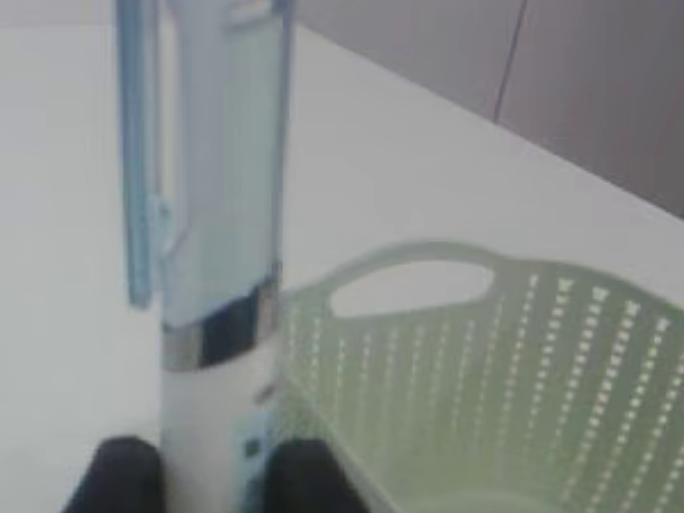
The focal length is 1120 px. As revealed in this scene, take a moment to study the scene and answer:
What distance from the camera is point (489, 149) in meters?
0.778

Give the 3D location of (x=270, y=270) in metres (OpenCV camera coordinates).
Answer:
(-0.006, 0.001, 0.098)

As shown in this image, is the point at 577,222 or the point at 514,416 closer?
the point at 514,416

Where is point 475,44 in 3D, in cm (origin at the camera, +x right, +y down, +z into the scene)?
(13.3, -21.5, 116.1)

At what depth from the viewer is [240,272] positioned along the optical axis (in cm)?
9.6

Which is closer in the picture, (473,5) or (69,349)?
(69,349)

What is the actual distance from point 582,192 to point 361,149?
0.140 m

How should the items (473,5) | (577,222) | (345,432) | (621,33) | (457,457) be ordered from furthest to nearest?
1. (621,33)
2. (473,5)
3. (577,222)
4. (457,457)
5. (345,432)

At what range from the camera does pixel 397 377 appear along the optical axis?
0.403 m

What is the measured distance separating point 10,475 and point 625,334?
0.729ft

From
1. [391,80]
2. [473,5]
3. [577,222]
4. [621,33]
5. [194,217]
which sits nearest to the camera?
[194,217]

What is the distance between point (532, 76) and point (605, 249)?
60.7cm

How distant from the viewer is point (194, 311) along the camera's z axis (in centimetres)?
9.7

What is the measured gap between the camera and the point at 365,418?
399 millimetres

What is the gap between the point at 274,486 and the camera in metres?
0.107

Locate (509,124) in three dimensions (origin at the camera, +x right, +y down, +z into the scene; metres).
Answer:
(0.179, -0.144, 1.250)

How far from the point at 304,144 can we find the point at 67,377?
0.321 m

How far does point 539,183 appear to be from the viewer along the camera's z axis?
73.5cm

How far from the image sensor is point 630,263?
2.123ft

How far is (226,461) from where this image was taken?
0.104 meters

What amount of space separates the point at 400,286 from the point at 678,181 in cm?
100.1

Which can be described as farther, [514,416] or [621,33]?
[621,33]

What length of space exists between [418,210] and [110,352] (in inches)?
9.77
